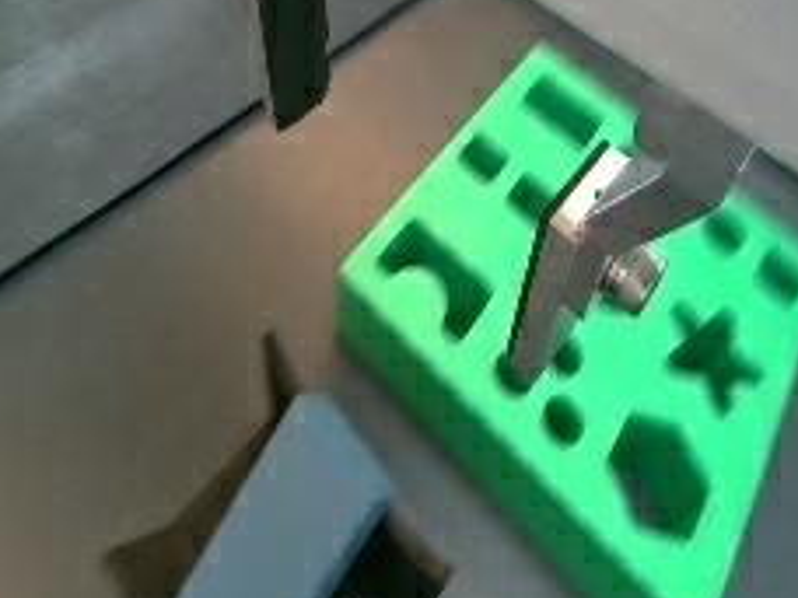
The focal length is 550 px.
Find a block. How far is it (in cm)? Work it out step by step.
Position in the image: (635, 463)
Edge pixels: (490, 490), (745, 197)
Apparent span = sqrt((745 - 490)^2 + (490 - 197)^2) = 388 px
Physical span: about 24.0 cm
Distance from the camera = focal length * physical span / apparent span = 550 * 24.0 / 388 = 34.0 cm
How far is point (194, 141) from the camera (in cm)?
39.9
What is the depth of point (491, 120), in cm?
38.0
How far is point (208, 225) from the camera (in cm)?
37.9
